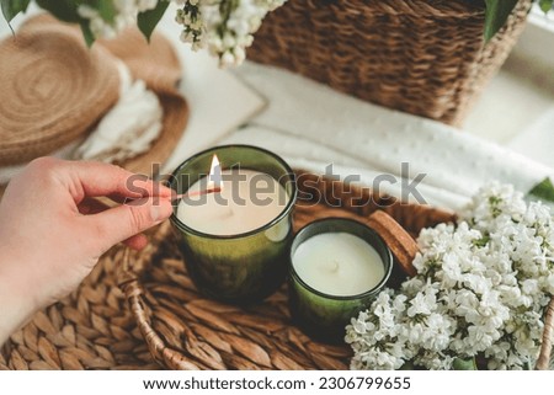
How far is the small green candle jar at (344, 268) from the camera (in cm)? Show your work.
Endpoints: (340, 217), (340, 342)
Real size ≈ 11.4 cm
Size in the image = 342 - 217 = 125 px
Focal length ≈ 670 px
Distance from the camera = focal length * real size / size in the image = 670 * 11.4 / 125 = 61.1 cm
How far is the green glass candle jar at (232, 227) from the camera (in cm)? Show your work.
Endpoints: (231, 144), (231, 302)
Real size ≈ 14.9 cm
Size in the image = 302 - 144 = 158 px
Distance from the camera = focal length * real size / size in the image = 670 * 14.9 / 158 = 63.2 cm
